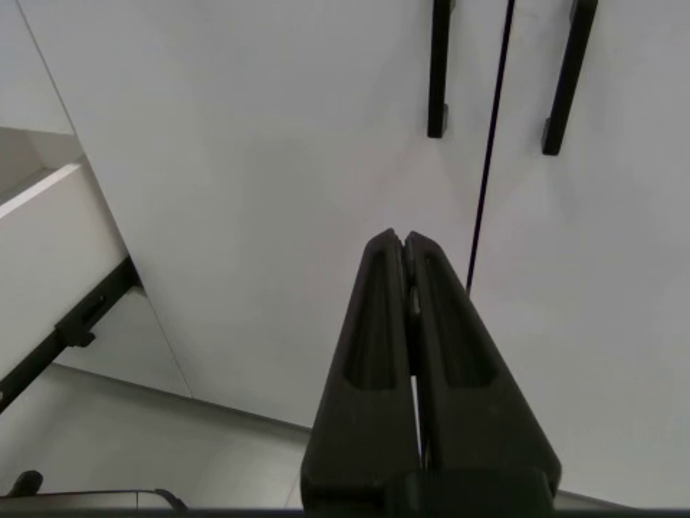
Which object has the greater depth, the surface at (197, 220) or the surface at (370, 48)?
surface at (197, 220)
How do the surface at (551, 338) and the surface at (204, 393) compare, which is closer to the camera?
surface at (551, 338)
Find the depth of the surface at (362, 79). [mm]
353
